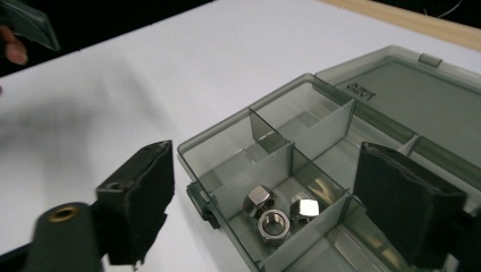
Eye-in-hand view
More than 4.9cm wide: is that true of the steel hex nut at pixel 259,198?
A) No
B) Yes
A) No
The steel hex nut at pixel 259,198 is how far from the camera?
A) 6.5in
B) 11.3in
A) 6.5in
